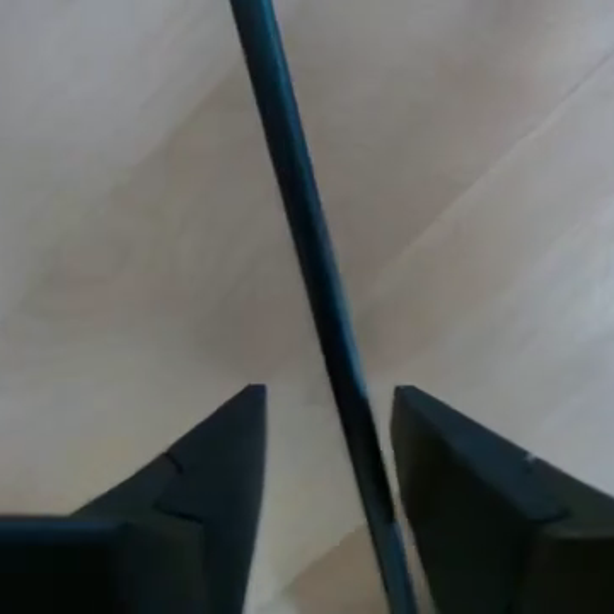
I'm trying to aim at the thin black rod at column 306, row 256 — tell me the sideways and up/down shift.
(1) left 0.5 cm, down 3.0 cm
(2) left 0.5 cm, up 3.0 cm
2
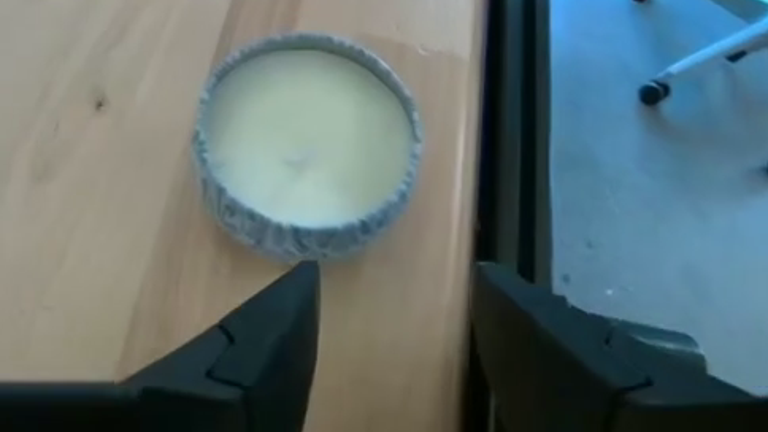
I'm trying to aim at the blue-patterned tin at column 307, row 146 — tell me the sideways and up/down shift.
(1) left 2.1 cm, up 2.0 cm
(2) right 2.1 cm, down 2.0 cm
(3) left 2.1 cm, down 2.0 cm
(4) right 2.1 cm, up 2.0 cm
1
